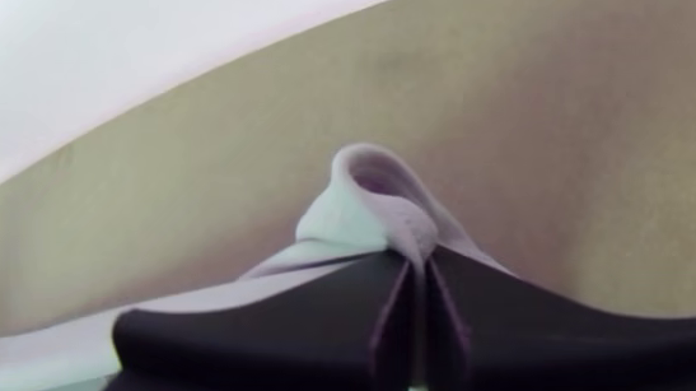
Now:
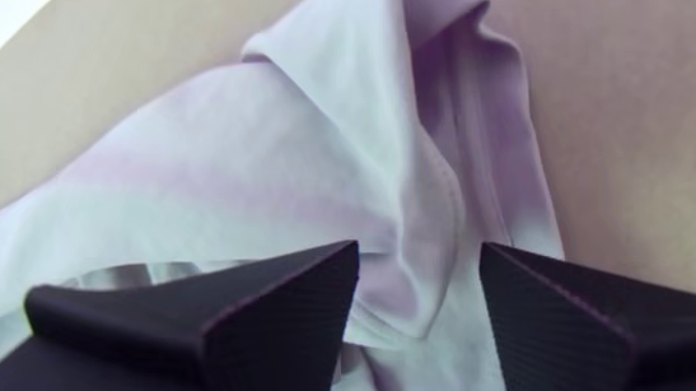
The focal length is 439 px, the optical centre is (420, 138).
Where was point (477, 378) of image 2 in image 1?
out of view
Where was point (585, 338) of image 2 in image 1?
on the gripper
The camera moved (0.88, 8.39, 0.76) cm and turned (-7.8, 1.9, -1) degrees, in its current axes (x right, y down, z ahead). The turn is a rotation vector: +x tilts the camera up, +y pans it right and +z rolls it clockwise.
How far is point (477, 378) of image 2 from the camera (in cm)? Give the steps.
Same point in image 1: out of view, so can't triangulate
Estimated depth ≈ 13.3 cm
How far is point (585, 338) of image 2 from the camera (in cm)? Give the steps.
Same point in image 1: it moves with the camera, so can't triangulate
Estimated depth ≈ 5.2 cm
